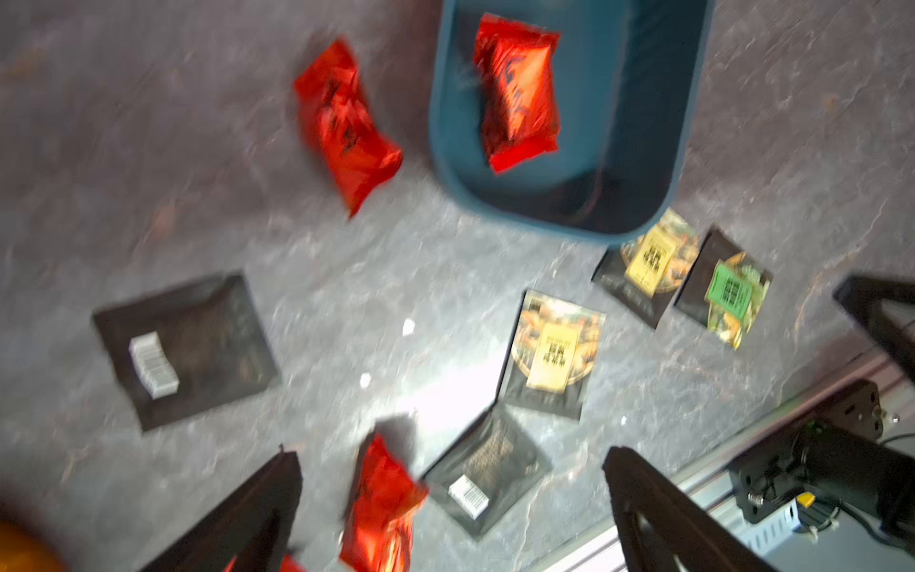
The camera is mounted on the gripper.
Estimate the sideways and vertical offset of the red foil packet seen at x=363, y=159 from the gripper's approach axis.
left: 2.0 in and up: 2.5 in
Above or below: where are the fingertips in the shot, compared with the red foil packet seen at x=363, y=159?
below
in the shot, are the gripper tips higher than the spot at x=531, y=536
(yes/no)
yes
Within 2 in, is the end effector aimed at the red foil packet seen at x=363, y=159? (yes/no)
no
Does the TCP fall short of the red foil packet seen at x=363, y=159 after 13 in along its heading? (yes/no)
no
